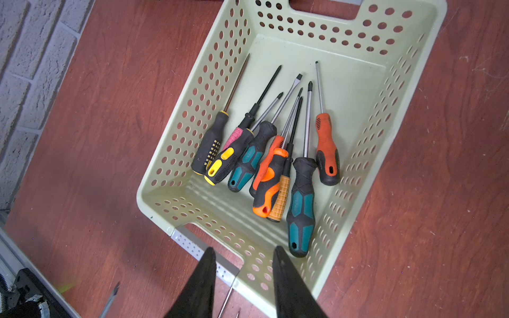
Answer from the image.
**Question:** Which way would a fan aimed from the small screwdriver at pixel (327, 156) at the bigger screwdriver at pixel (248, 119) push the air, right or left as seen by the camera?
**Answer:** left

**Question:** Imagine a barrier running down the right edge of the frame. Which would be nearer to it sideways, the bigger screwdriver at pixel (248, 119) or the small screwdriver at pixel (327, 156)?
**Answer:** the small screwdriver

